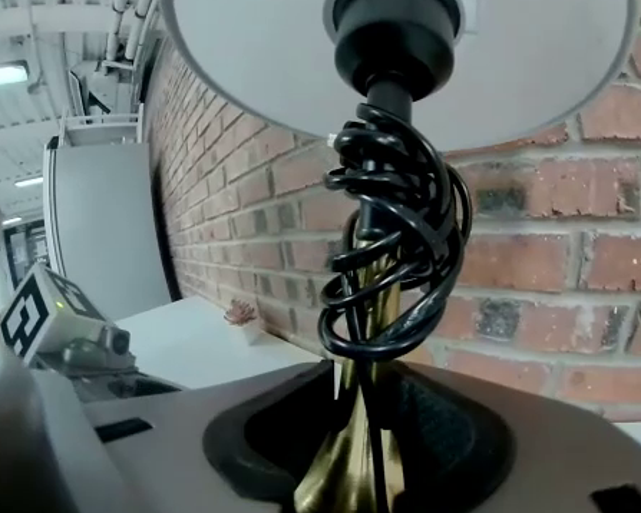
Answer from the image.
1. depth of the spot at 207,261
655 millimeters
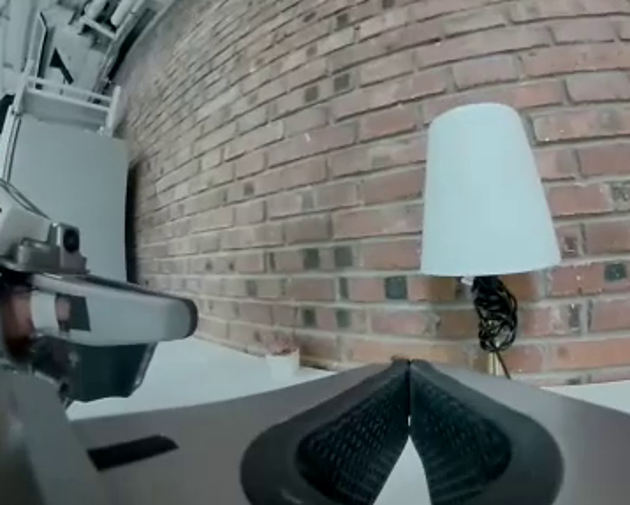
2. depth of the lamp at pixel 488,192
198 millimeters
